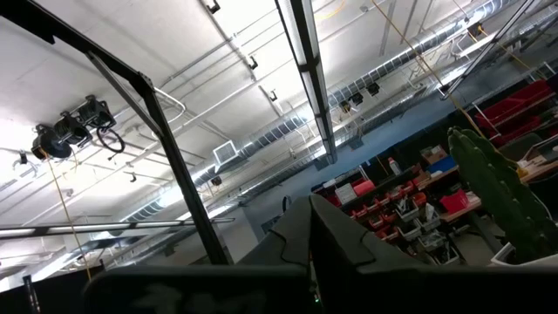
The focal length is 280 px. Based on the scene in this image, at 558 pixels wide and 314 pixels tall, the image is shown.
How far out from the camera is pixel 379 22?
10.736ft

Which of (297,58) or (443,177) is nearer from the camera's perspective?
(297,58)

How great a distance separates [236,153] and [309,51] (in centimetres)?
215.7

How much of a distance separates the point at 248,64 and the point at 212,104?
0.668 metres

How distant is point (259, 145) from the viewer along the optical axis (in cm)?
398.4

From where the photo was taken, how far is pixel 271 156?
4.916 meters

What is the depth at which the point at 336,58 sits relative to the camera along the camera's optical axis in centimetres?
349.1

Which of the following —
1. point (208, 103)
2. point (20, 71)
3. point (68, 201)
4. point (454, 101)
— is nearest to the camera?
point (20, 71)

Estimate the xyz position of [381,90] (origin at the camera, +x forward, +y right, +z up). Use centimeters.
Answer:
(447.9, 160.9, 107.9)

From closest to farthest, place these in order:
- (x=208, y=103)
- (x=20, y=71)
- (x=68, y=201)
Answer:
(x=20, y=71), (x=208, y=103), (x=68, y=201)

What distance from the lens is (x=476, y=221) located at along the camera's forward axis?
8.170 ft

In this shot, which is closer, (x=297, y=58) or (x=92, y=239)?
(x=297, y=58)

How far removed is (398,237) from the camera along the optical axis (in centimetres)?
213.3

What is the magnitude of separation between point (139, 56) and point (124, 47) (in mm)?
141

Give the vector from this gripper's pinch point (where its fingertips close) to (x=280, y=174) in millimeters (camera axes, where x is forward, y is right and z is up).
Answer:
(4843, -6, -257)

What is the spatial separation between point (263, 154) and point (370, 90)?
6.355ft

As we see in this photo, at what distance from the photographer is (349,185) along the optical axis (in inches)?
95.99

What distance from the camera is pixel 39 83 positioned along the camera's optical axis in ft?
7.075

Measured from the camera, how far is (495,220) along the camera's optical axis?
1.530 ft

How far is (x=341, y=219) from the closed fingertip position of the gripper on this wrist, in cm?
2.8

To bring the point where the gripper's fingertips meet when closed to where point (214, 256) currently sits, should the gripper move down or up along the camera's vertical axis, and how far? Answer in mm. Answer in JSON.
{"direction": "down", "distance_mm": 253}

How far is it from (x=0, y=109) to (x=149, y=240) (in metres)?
3.121

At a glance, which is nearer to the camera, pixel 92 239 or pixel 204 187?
pixel 92 239

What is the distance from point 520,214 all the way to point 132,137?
136.49 inches

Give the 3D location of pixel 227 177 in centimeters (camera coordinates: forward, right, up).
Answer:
(483.3, -90.3, -32.8)

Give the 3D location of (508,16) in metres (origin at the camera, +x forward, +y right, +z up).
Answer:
(3.912, 3.189, 1.981)

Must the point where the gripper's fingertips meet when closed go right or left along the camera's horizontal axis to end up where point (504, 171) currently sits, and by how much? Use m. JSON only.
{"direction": "right", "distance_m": 0.351}
